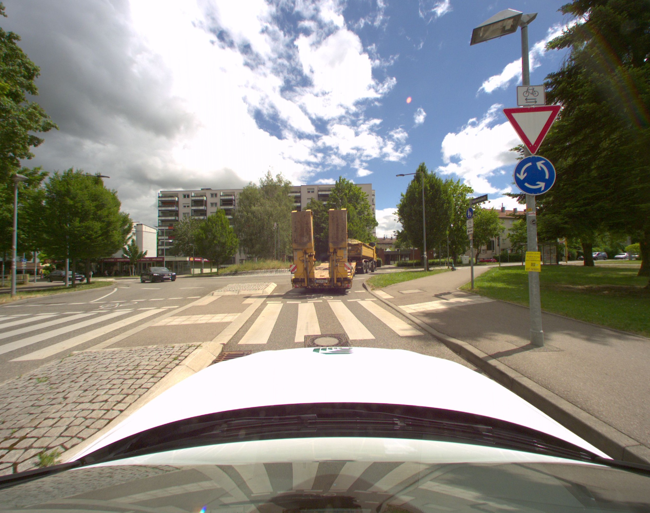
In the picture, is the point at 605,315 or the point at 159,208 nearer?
the point at 605,315

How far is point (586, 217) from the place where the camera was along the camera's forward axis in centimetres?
784

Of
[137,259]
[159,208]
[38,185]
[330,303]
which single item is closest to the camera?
[330,303]

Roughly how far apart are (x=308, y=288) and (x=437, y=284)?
5567mm

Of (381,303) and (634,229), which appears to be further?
(634,229)

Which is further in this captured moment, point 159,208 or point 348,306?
point 159,208

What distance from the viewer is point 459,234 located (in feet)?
141

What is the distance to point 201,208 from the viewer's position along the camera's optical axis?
68944 millimetres

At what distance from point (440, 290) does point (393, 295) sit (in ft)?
5.72

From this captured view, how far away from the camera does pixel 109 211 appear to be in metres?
15.7

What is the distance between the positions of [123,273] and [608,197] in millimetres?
62695

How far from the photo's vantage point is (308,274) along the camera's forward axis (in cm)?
1005

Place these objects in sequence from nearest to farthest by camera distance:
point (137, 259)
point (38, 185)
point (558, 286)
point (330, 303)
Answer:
point (330, 303)
point (558, 286)
point (38, 185)
point (137, 259)

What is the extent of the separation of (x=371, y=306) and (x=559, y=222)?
6404mm

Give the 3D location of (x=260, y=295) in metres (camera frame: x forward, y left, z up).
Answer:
(9.78, 2.76, -1.61)

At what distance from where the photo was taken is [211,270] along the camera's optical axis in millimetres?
56244

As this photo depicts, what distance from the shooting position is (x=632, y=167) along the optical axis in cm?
717

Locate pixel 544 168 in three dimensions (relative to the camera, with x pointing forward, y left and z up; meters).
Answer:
(3.67, -3.24, 1.29)

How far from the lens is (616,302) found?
6194mm

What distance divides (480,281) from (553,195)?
4151mm

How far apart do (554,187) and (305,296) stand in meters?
10.1

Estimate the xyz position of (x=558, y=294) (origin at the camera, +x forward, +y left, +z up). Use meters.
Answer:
(7.57, -7.12, -1.20)

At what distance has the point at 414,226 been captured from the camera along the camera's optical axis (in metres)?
21.9
